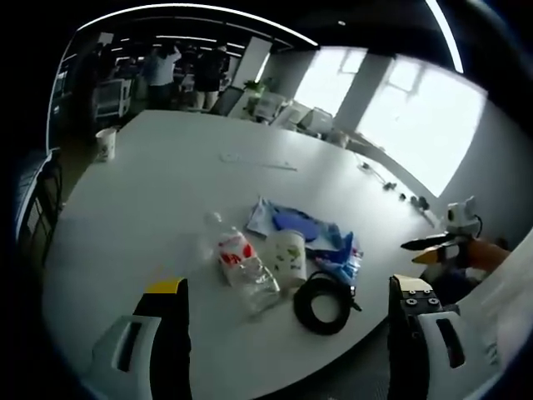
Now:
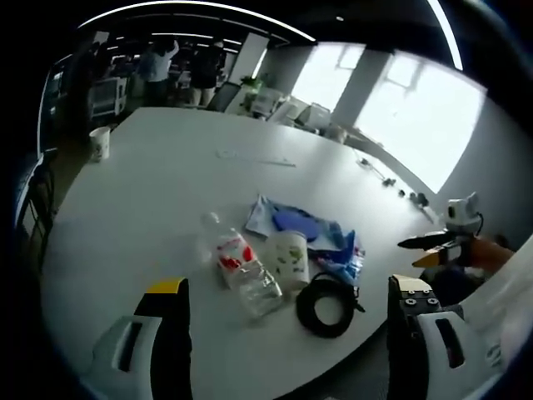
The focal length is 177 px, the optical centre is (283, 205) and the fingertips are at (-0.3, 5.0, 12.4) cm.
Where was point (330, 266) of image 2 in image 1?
[327, 265]
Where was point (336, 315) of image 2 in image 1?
[333, 313]
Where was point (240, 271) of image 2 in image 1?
[239, 267]
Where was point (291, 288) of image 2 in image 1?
[289, 285]
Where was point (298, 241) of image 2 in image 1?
[296, 240]
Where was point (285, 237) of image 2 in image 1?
[284, 236]
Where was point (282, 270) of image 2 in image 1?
[280, 267]
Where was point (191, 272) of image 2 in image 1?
[191, 271]
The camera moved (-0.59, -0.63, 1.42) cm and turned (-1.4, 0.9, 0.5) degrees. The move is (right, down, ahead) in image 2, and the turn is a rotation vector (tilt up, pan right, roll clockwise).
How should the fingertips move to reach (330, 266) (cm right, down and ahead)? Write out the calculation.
In image 1: (327, 265)
Lens distortion: small
With the camera's turn undone = (327, 265) rotated by (1.4, -0.9, -0.5) degrees = (324, 260)
Shift in x = 324 - 330 = -6 px, too small to triangulate
Depth ≈ 31.1 cm
Right of the camera ≈ 8.7 cm
Down from the camera ≈ 11.4 cm
From the fingertips = (right, down, depth) - fingertips = (8.7, 11.4, 31.1) - (-0.3, 5.0, 12.4) = (9.0, 6.4, 18.7) cm
Between the fingers? no
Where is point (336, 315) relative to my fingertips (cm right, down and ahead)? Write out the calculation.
In image 1: (333, 313)
Lens distortion: too large to triangulate
Depth ≈ 25.2 cm
Right of the camera ≈ 9.1 cm
Down from the camera ≈ 18.9 cm
From the fingertips = (right, down, depth) - fingertips = (9.1, 18.9, 25.2) - (-0.3, 5.0, 12.4) = (9.4, 13.9, 12.8) cm
Between the fingers? no
